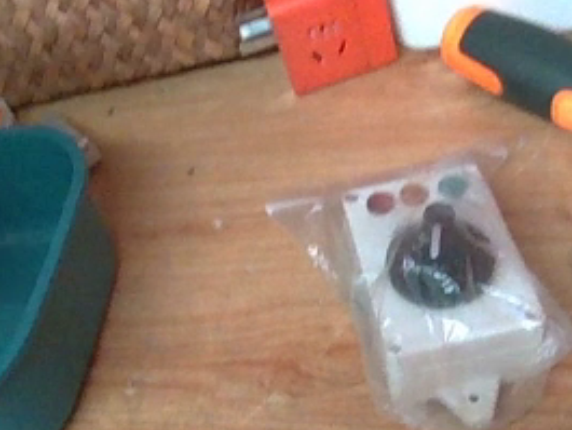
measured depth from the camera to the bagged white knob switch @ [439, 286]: 29.0 cm
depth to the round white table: not found
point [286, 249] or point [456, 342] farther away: point [286, 249]
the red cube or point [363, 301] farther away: the red cube
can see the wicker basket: yep
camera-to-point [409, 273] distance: 29.3 cm
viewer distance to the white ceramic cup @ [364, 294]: white ceramic cup not visible
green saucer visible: nope
